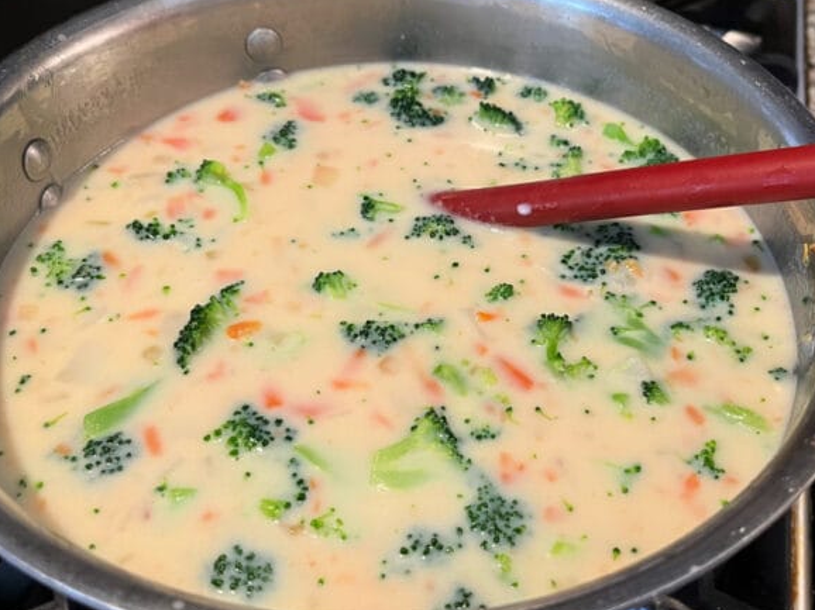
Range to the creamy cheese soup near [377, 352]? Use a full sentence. Measured from the camera, the creamy cheese soup near [377, 352] is 0.560 meters away.
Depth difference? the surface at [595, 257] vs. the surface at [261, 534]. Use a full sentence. The additional distance from the camera to the surface at [595, 257], beyond the surface at [261, 534], is 0.098 meters.
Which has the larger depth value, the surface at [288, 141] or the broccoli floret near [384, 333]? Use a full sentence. Between the surface at [288, 141] and the broccoli floret near [384, 333], the object deeper in the scene is the surface at [288, 141].
